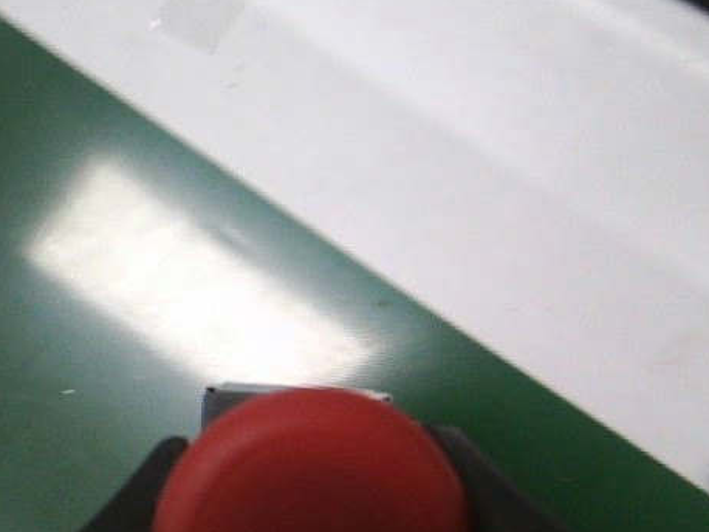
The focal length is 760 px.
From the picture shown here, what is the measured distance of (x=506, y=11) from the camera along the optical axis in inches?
12.37

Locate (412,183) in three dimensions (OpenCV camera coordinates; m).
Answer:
(0.022, -0.032, 0.301)

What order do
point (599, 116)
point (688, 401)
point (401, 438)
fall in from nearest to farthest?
point (401, 438)
point (688, 401)
point (599, 116)

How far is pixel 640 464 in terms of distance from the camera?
0.209 m

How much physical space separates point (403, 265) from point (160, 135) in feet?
0.357

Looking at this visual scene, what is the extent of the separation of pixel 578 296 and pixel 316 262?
11.9 cm

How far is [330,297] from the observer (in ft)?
0.712

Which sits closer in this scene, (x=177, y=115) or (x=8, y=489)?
(x=8, y=489)

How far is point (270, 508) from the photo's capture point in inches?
3.29

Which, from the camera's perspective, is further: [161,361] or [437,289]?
[437,289]

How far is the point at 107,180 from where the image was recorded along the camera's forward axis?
22.6 cm

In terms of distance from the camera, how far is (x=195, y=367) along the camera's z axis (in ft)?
0.701

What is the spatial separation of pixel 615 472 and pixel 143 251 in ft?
0.474

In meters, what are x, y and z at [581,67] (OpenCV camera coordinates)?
(0.088, -0.078, 0.310)

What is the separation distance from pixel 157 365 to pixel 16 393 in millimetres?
41

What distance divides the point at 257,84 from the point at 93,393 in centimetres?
15.1

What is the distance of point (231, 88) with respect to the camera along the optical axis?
309 mm

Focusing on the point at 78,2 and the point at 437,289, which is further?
the point at 78,2

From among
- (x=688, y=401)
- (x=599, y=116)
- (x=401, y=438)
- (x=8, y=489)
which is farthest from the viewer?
(x=599, y=116)

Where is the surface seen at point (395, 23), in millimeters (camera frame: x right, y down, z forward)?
(16, -98, 314)

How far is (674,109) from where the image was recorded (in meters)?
0.306

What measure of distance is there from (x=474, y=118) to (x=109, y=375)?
174 millimetres

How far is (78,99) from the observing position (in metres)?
0.231
